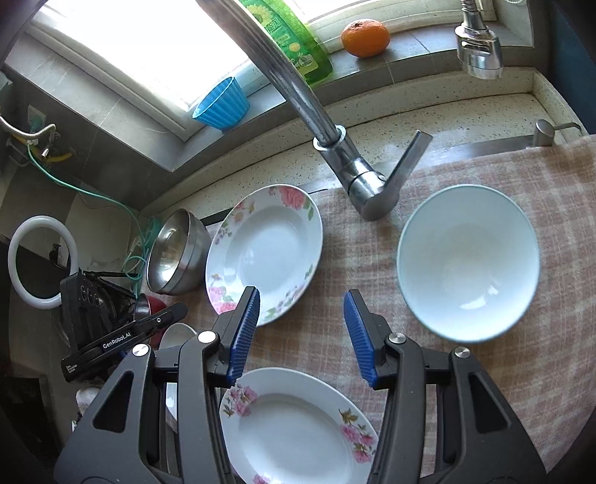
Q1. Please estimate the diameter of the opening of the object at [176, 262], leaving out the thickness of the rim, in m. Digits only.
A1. 0.137

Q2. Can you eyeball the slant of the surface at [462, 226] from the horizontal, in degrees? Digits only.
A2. 46

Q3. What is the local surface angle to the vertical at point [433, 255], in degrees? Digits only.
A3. 45

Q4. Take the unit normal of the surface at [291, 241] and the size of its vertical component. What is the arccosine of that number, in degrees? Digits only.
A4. 2

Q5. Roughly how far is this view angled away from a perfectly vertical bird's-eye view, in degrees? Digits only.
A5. 38

